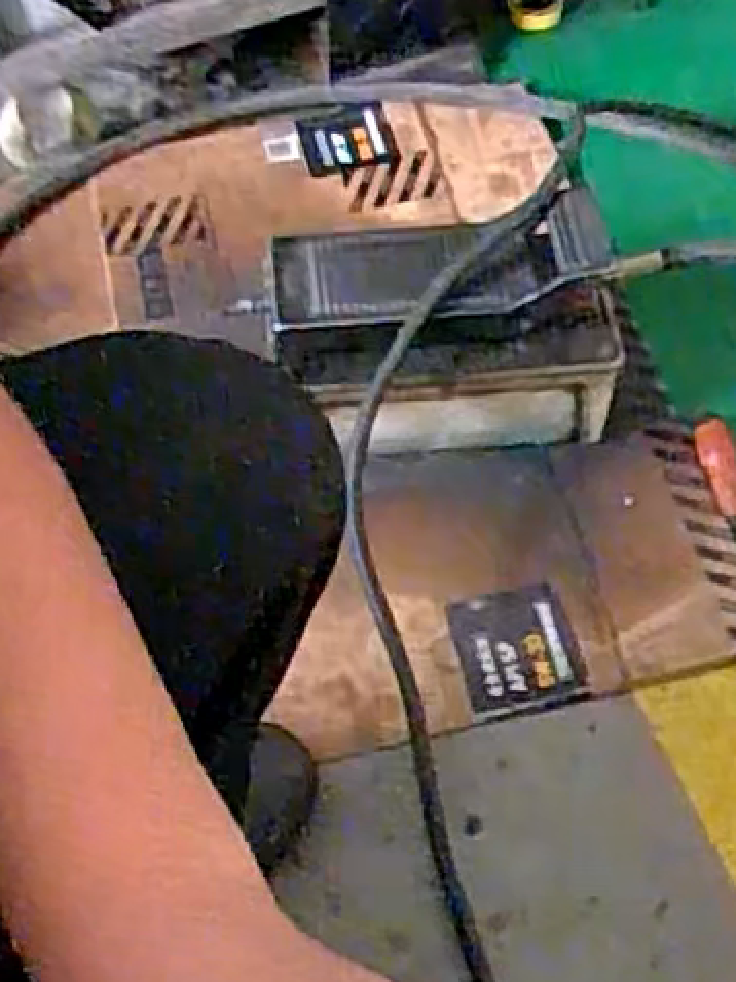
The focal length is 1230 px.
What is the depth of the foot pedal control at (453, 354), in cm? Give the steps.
Edges: (274, 331), (620, 331)
Physical size ≈ 26.4 cm
Size in pixels = 620 − 274 = 346 px
Distance from the camera = focal length × physical size / size in pixels = 1230 × 26.4 / 346 = 93.8 cm
